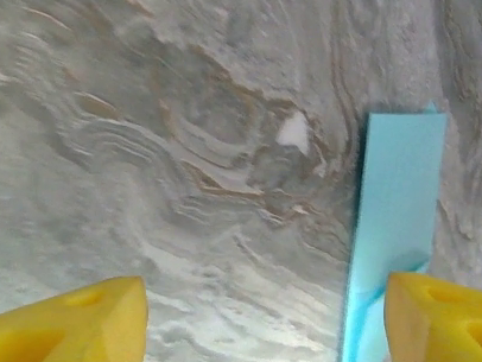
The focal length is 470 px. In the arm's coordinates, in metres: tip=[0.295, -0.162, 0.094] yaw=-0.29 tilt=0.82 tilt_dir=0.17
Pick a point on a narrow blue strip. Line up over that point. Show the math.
Narrow blue strip: pixel (393, 194)
Where the gripper would land: (91, 211)
Error right in the image ≈ 0.182 m
Error up in the image ≈ -0.028 m (measured parallel to the ground, though from here the point appears above the landing spot)
Image right, in the arm's axes = (cos(yaw), sin(yaw)) = (cos(-0.29), sin(-0.29)) = (0.958, -0.286)
Image up, in the arm's axes = (-sin(yaw), cos(yaw)) = (0.286, 0.958)
Move = error right × image right + error up × image up = 0.182 × (0.958, -0.286) + (-0.028) × (0.286, 0.958) = (0.166, -0.079) m
New position = tip + move = (0.295, -0.162) + (0.166, -0.079) = (0.461, -0.241) m
Length of the move = √(0.166² + (-0.079)²) = 0.184 m
Lined up before moving (within 0.02 m)? 0.184 ≥ 0.02, so no
